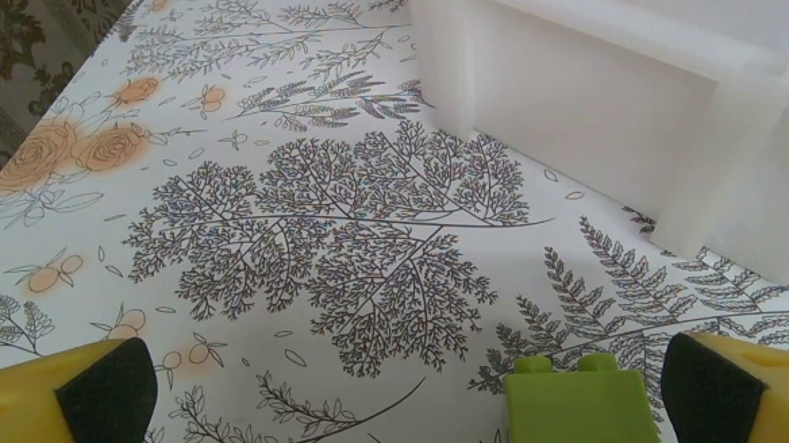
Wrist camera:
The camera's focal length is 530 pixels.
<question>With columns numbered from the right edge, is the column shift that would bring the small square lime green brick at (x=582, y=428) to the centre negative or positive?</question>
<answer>positive</answer>
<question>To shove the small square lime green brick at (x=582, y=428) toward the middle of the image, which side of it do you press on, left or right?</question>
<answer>right</answer>
